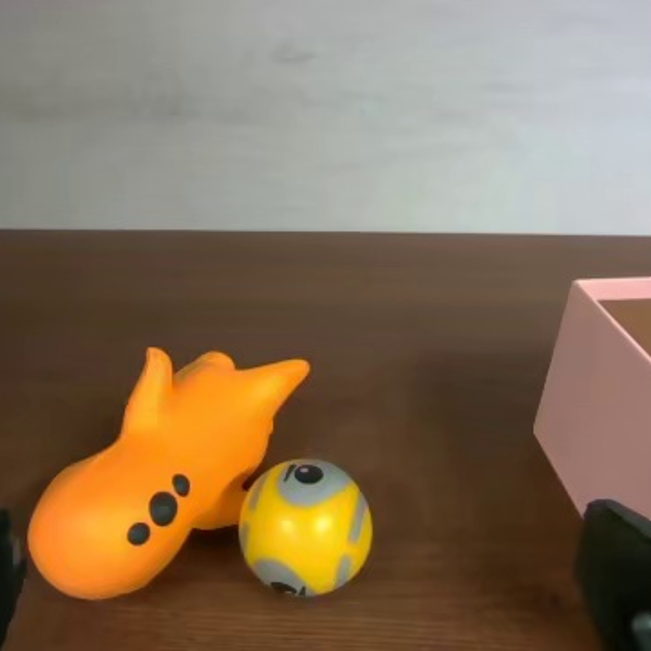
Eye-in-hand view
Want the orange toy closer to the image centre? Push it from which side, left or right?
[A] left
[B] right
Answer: [A] left
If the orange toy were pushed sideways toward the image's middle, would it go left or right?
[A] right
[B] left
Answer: [A] right
